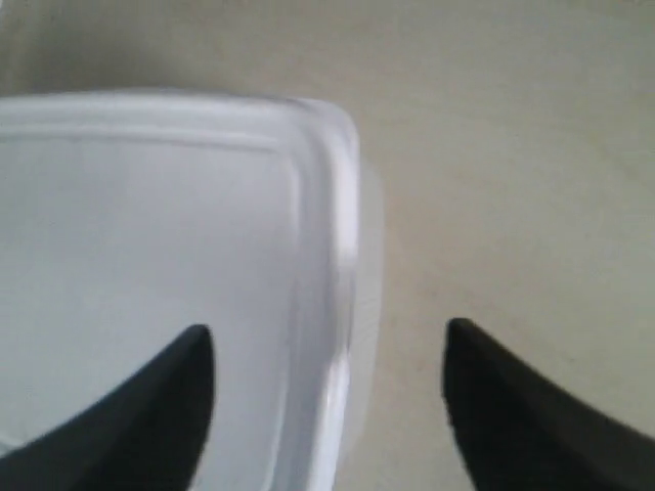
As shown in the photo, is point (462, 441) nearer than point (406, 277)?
Yes

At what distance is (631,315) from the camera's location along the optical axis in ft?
0.535

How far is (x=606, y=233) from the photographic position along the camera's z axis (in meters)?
0.166

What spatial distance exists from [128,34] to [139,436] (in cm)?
22.1

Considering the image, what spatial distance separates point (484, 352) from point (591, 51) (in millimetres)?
123

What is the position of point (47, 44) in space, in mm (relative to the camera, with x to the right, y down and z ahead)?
(-146, -95, 268)

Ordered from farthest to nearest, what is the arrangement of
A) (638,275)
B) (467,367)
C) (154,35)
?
(154,35) > (638,275) > (467,367)

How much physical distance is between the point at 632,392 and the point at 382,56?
0.145m

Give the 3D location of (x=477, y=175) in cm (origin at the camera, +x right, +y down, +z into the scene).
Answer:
(5.5, -1.8, 18.2)

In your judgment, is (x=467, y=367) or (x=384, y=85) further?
(x=384, y=85)

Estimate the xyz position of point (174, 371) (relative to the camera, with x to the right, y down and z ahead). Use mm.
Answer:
(-28, 27, 93)

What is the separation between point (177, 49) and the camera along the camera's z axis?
0.235 meters

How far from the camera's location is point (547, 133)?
0.174 m

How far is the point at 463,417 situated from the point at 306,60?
0.507 feet

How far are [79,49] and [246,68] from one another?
0.330 ft

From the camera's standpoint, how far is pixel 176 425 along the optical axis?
0.095 metres

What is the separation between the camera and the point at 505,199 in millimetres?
178

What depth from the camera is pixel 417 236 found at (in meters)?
0.190

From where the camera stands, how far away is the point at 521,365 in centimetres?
9.4

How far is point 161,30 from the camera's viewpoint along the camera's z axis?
0.785 feet

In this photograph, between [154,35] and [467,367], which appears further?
[154,35]

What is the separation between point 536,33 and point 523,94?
0.021 m

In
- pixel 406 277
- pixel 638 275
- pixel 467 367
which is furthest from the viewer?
pixel 406 277
